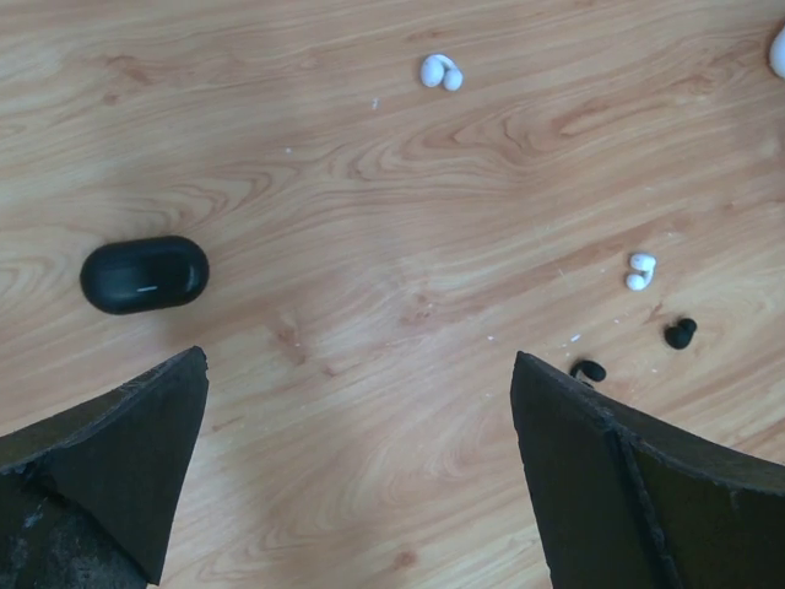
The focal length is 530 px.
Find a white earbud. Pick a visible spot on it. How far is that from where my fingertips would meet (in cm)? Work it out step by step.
Where the fingertips would meet: pixel (356, 361), depth ≈ 14.9 cm
White earbud: pixel (440, 70), depth ≈ 33.9 cm
Ahead = object depth - fingertip depth = 33.9 - 14.9 = 19.0 cm
Right of the fingertips ≈ 5.2 cm
Down from the fingertips ≈ -16.4 cm
Total distance = sqrt(ahead^2 + right^2 + down^2) = sqrt(19.0^2 + 5.2^2 + (-16.4)^2) = 25.6 cm
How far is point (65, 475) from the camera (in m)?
0.078
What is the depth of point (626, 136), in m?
0.394
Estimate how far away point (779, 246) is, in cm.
44.3
